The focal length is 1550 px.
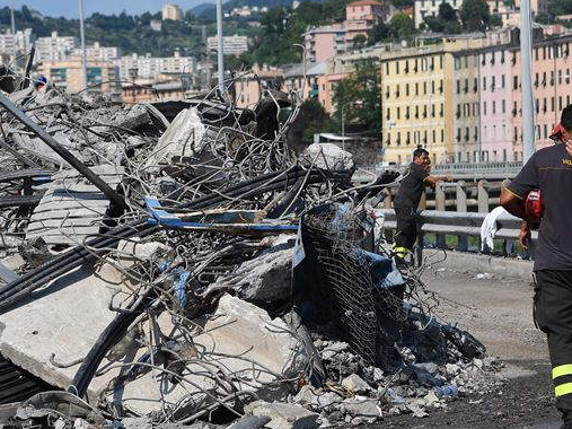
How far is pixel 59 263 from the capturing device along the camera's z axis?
10.6 meters

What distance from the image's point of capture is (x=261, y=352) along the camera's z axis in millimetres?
10023

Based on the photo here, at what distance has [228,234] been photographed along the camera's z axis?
429 inches

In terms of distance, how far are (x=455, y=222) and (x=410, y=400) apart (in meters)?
11.7

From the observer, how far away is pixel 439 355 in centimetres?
1170

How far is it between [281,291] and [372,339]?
727 mm

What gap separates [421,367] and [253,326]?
5.22 ft

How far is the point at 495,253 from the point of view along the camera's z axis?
21.1 m

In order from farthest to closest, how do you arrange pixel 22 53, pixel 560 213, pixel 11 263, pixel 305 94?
pixel 22 53
pixel 305 94
pixel 11 263
pixel 560 213

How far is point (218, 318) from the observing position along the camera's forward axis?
403 inches

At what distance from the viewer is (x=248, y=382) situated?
9.79 metres

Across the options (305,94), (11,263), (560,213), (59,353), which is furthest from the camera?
(305,94)

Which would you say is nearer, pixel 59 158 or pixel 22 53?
pixel 59 158

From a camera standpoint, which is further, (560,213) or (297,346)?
(297,346)

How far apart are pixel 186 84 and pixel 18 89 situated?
291 cm

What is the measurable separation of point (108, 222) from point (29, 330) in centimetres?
184

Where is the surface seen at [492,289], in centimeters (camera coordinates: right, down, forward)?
(238, 87, 1791)

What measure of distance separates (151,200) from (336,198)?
1.37 m

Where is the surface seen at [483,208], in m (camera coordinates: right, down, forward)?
(3.37, -0.11, 26.49)

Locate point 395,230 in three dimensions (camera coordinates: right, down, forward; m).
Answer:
(1.60, 0.24, 22.67)

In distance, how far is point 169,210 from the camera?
11183mm

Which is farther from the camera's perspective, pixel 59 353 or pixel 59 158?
pixel 59 158

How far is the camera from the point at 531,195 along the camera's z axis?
843cm
